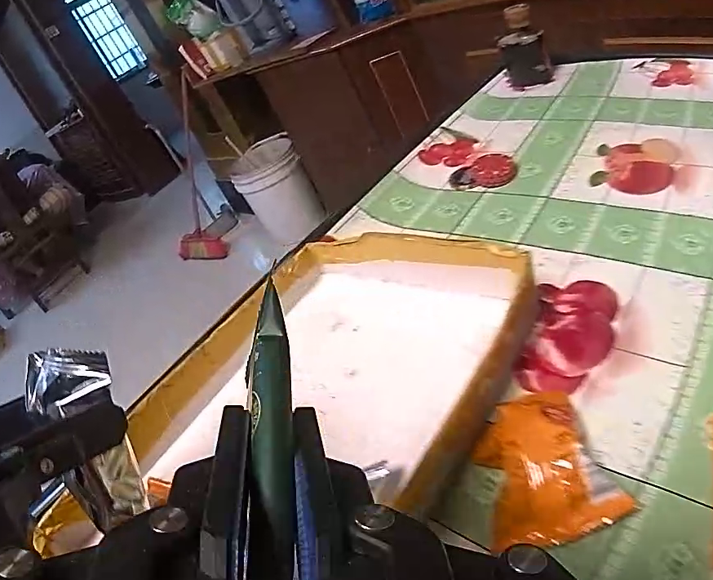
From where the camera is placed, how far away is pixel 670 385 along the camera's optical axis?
8.49 inches

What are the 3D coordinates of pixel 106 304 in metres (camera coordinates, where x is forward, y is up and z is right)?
(2.424, -0.076, -1.313)

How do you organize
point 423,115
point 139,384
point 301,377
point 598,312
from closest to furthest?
1. point 598,312
2. point 301,377
3. point 423,115
4. point 139,384

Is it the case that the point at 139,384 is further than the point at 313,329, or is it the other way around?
the point at 139,384

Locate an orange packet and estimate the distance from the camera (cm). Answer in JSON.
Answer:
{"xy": [536, 465], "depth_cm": 19.5}

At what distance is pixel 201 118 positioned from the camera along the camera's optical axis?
86.35 inches

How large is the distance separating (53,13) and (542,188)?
12.617 feet

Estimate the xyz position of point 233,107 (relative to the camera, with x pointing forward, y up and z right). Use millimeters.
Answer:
(2014, 787, -506)

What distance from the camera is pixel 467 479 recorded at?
0.745ft

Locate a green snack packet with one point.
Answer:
(270, 381)

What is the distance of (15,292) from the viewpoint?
274.1 cm

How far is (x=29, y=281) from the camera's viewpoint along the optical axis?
9.115 feet

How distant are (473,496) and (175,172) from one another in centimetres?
383.8

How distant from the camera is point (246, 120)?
2065 mm

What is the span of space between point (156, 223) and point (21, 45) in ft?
8.460

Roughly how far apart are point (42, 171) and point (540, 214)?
3.406m

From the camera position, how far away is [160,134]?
350.4 centimetres

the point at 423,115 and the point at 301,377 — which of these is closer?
the point at 301,377

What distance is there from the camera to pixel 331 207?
6.400 ft
